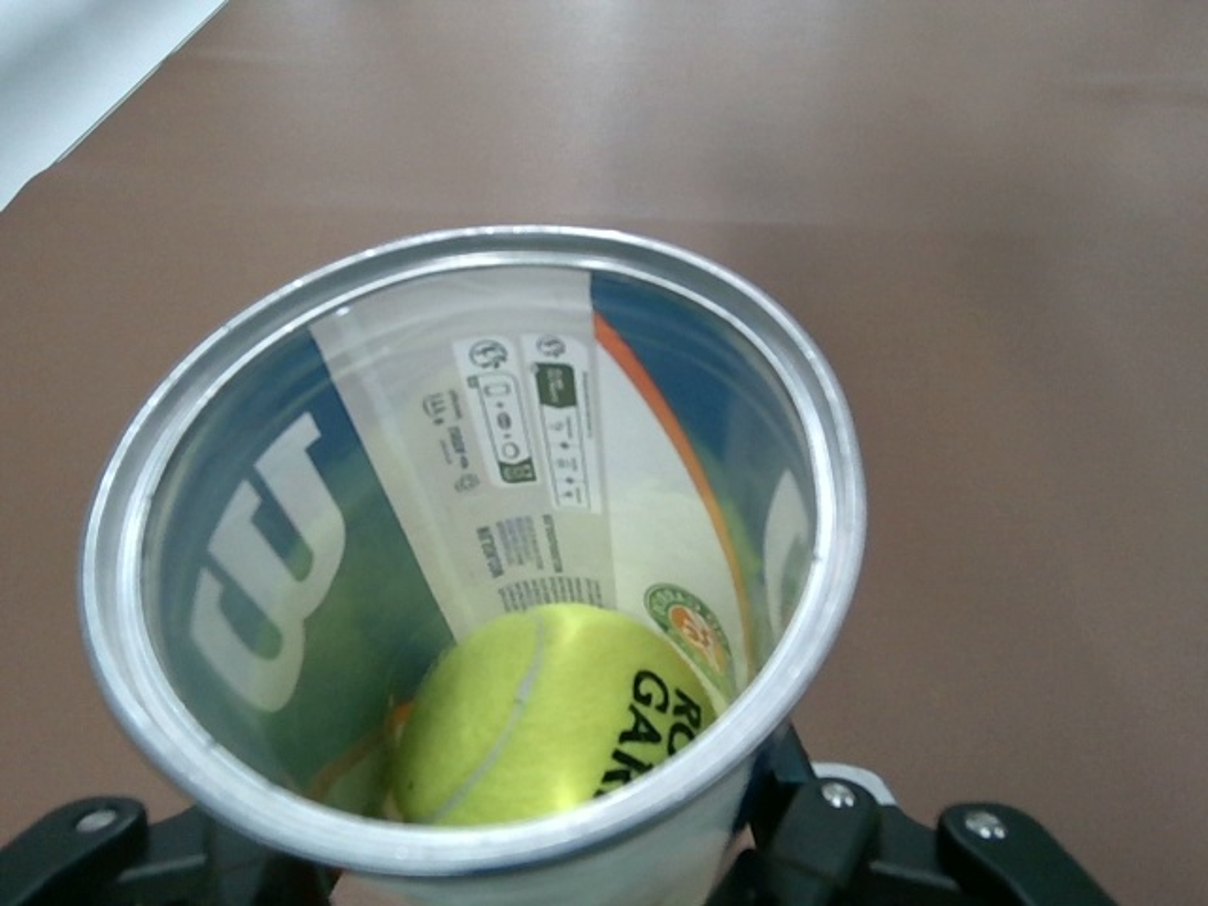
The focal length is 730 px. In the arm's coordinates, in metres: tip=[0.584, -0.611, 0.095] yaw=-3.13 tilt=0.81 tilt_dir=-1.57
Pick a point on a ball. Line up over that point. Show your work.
Ball: at (538, 729)
Spot straight below the gripper: (564, 737)
Offset right in the picture ≈ -0.003 m
Offset up in the picture ≈ -0.009 m
Picture right, in the arm's axes = (cos(yaw), sin(yaw)) = (cos(-3.13), sin(-3.13)) = (-1.000, -0.012)
Picture up, in the arm's axes = (-sin(yaw), cos(yaw)) = (0.012, -1.000)
Move = offset right * picture right + offset up * picture up = -0.003 * (-1.000, -0.012) + (-0.009) * (0.012, -1.000) = (0.003, 0.009) m
Target = tip + move = (0.584, -0.611) + (0.003, 0.009) = (0.587, -0.602) m
Distance to move = sqrt(0.003^2 + 0.009^2) = 0.009 m
Lined up before moving (within 0.02 m)? 0.009 < 0.02, so yes
